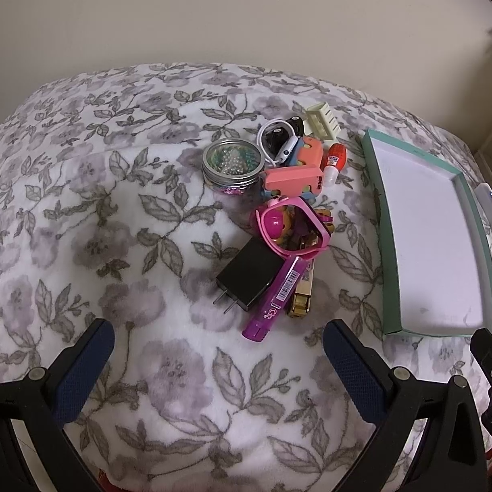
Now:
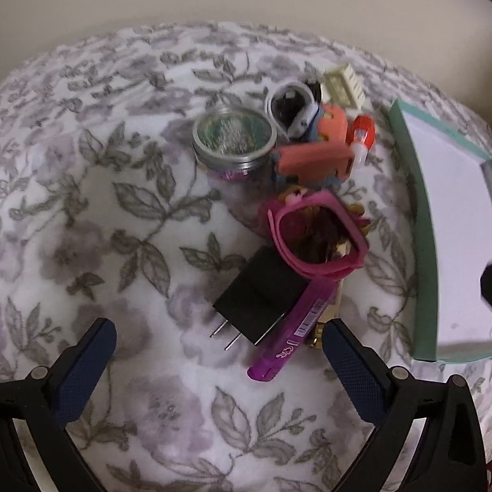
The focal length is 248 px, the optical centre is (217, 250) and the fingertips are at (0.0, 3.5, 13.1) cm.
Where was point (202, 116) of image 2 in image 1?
[209, 146]
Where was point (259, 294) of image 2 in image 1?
[248, 271]
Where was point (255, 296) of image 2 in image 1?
[245, 272]
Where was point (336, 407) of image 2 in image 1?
[318, 370]
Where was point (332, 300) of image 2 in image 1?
[305, 276]
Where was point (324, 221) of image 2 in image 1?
[298, 221]
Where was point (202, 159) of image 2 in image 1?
[209, 178]
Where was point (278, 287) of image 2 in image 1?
[262, 266]
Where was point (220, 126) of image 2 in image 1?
[223, 154]
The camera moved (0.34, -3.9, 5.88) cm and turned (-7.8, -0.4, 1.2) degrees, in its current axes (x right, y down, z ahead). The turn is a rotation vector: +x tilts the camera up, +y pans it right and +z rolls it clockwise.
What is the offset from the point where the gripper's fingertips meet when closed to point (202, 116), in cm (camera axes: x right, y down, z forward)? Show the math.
In image 1: (209, 146)
Lens distortion: too large to triangulate
Depth by eye ≈ 18.8 cm
Right of the camera ≈ -1.2 cm
Down from the camera ≈ -11.3 cm
Offset = (right, down, depth) − fingertips = (-1.2, -11.3, 18.8) − (0.0, 3.5, 13.1) = (-1.2, -14.8, 5.7) cm
Is that point where the fingertips would close? no
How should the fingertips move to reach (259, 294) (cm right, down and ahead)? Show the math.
In image 1: (248, 271)
Lens distortion: small
Without the rotation = (248, 271) rotated by (7.8, 0.4, -1.2) degrees = (250, 237)
Shift in y = 237 − 294 = -57 px
Pixels from centre = 237 − 250 = -13 px
Depth = (focal length × move down − pixels from centre × move ahead) ÷ shift = (248 × (-3.9) − (-13) × 5.88) ÷ (-57) = (-967.2 − (-76.44)) ÷ (-57) = -890.76 ÷ (-57) = 15.6 cm
Right of the camera = (x − centre x) × depth ÷ focal length = (259 − 217) × 15.6 ÷ 248 = 2.6 cm
Down from the camera = (y − centre y) × depth ÷ focal length = (294 − 250) × 15.6 ÷ 248 = 2.8 cm
Offset = (right, down, depth) − fingertips = (2.6, 2.8, 15.6) − (0.0, 3.5, 13.1) = (2.6, -0.7, 2.5) cm
Is that point where the fingertips would close? no
